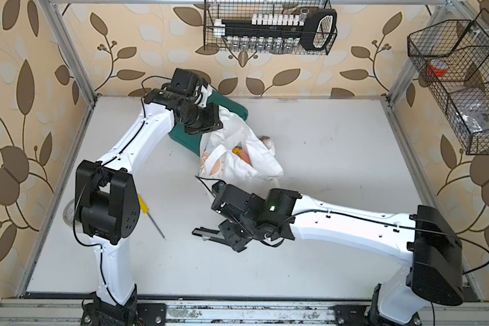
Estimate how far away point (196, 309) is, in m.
0.777
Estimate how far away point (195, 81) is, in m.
0.751
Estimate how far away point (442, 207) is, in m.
1.000
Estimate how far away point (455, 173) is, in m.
0.949
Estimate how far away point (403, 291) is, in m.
0.531
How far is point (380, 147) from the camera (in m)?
1.091
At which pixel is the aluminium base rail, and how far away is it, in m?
(10, 323), 0.757 m
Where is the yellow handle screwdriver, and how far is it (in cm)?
(142, 202), 94.0 cm
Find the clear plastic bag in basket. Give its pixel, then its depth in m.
(472, 105), 0.739 m
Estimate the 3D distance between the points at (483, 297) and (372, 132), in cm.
55.4
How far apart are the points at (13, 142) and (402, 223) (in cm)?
88.9
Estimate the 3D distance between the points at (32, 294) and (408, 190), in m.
1.110
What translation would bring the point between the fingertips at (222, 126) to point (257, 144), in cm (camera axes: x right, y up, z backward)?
10.0, -5.1, -0.5
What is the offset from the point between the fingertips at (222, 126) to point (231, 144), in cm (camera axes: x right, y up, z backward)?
2.9, -5.5, -12.0
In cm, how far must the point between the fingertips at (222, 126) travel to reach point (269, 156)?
16.5
